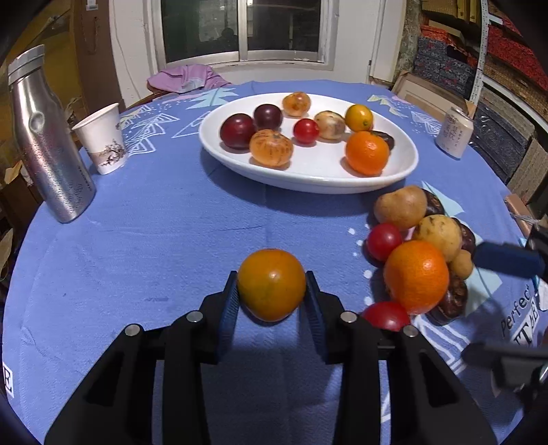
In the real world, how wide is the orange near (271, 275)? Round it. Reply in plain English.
Side to side, the width of the orange near (271, 275) is about 3 cm.
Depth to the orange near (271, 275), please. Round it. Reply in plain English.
The orange near (271, 275) appears at a camera distance of 9 cm.
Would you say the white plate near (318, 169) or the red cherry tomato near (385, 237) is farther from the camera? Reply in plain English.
For the white plate near (318, 169) versus the red cherry tomato near (385, 237), the deeper object is the white plate.
